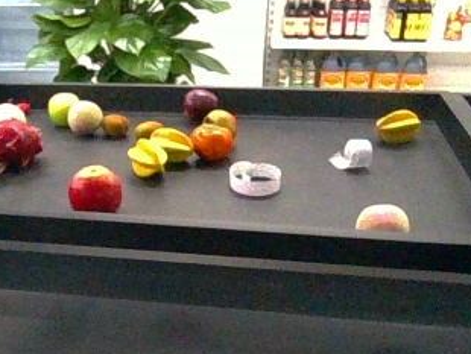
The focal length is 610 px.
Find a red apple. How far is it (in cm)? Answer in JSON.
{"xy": [94, 186], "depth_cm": 106.8}
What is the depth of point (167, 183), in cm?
119.8
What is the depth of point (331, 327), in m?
0.79
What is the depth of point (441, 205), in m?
1.08
